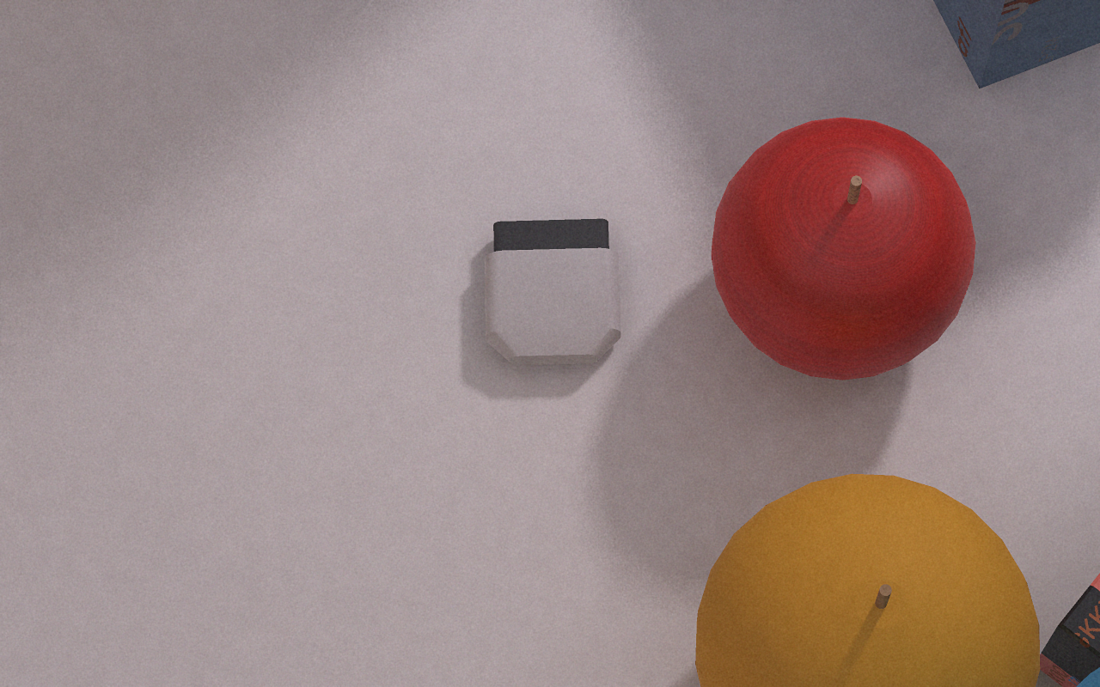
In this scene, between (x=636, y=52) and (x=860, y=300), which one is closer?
(x=860, y=300)

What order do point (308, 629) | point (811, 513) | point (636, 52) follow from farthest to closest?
point (636, 52) → point (308, 629) → point (811, 513)

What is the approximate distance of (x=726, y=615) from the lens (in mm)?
564

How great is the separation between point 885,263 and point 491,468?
0.11 m

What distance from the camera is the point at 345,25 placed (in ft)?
2.23

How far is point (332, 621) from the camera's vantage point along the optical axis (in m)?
0.62

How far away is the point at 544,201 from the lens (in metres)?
0.66

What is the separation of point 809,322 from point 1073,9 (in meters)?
0.11

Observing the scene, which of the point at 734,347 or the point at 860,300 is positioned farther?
the point at 734,347

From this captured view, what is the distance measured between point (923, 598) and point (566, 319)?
12.9 cm

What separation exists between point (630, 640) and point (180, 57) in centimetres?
19.2

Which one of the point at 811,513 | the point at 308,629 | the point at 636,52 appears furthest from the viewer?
the point at 636,52

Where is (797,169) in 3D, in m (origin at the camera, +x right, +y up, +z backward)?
(0.056, 0.040, -0.602)

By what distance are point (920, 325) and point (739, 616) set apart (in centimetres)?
8.7

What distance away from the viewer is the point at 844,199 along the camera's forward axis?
1.954 feet

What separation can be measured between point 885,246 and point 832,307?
0.02 meters

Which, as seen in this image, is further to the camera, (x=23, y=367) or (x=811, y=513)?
(x=23, y=367)

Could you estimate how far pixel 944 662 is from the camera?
54.7 centimetres

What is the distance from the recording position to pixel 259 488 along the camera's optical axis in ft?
2.08

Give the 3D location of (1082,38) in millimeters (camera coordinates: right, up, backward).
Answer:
(134, 77, -663)

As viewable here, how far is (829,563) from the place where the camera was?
554mm

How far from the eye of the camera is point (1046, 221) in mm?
654

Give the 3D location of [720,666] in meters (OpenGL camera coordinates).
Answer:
(0.037, -0.069, -0.564)
